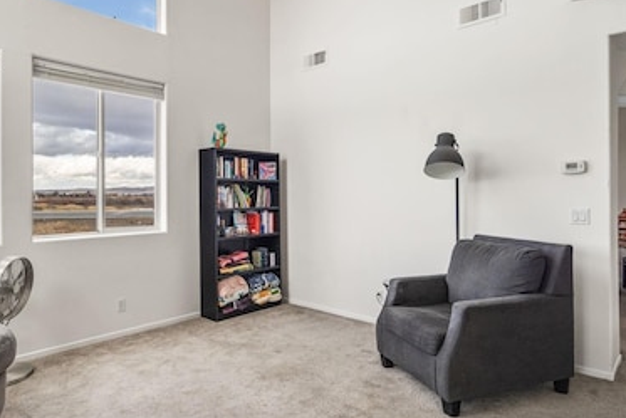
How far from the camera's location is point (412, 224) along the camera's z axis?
3.94m

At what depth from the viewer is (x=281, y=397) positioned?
2.64 m

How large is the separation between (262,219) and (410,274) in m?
1.67

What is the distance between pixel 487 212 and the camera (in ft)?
11.5

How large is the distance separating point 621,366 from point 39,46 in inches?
190

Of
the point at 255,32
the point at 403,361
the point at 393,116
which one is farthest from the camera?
the point at 255,32

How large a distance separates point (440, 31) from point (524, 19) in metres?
0.66

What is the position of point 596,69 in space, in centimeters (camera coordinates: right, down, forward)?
(186, -93, 299)

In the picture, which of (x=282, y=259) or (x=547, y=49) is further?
(x=282, y=259)

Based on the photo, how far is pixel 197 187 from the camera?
4.28 metres

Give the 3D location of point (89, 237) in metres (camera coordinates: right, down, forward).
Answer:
(-1.84, 0.23, 3.46)

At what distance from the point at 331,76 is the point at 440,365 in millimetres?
3045

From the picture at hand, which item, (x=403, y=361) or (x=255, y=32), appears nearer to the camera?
(x=403, y=361)

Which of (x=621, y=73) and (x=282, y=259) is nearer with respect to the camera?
(x=621, y=73)

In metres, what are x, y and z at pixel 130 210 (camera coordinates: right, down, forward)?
(-1.70, 0.01, 3.90)

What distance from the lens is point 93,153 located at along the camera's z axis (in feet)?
12.0

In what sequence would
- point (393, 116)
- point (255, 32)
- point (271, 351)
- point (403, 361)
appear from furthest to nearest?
point (255, 32), point (393, 116), point (271, 351), point (403, 361)

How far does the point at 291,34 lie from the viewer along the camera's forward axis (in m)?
4.83

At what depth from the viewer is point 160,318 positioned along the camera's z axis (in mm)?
3984

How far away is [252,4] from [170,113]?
175cm

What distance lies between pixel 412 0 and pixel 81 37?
9.32 feet

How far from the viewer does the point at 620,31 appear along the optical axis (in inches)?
114

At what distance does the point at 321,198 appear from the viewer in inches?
182
